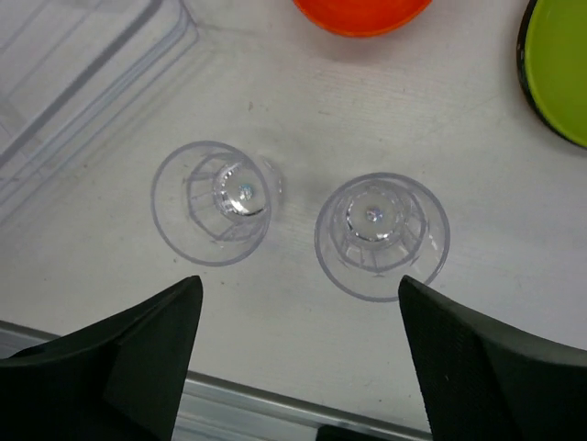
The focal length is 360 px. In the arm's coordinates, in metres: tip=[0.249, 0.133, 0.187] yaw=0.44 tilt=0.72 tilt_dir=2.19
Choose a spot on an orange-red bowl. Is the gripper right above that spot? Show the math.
Orange-red bowl: at (343, 17)
Spot straight below the gripper: (329, 213)
Error right in the image ≈ 0.010 m
Error up in the image ≈ 0.144 m
Image right, in the arm's axes = (cos(yaw), sin(yaw)) = (cos(0.44), sin(0.44)) = (0.905, 0.426)
Image up, in the arm's axes = (-sin(yaw), cos(yaw)) = (-0.426, 0.905)
Move = error right × image right + error up × image up = 0.010 × (0.905, 0.426) + 0.144 × (-0.426, 0.905) = (-0.052, 0.135) m
New position = tip + move = (0.249, 0.133) + (-0.052, 0.135) = (0.197, 0.268) m
Length of the move = √((-0.052)² + 0.135²) = 0.145 m
Lined up (within 0.02 m)? 0.145 ≥ 0.02, so no
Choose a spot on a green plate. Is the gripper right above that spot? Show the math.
Green plate: at (555, 48)
Spot straight below the gripper: (329, 213)
Error right in the image ≈ 0.161 m
Error up in the image ≈ 0.124 m
Image right, in the arm's axes = (cos(yaw), sin(yaw)) = (cos(0.44), sin(0.44)) = (0.905, 0.426)
Image up, in the arm's axes = (-sin(yaw), cos(yaw)) = (-0.426, 0.905)
Move = error right × image right + error up × image up = 0.161 × (0.905, 0.426) + 0.124 × (-0.426, 0.905) = (0.093, 0.181) m
New position = tip + move = (0.249, 0.133) + (0.093, 0.181) = (0.342, 0.314) m
Length of the move = √(0.093² + 0.181²) = 0.203 m
Lined up (within 0.02 m)? 0.203 ≥ 0.02, so no
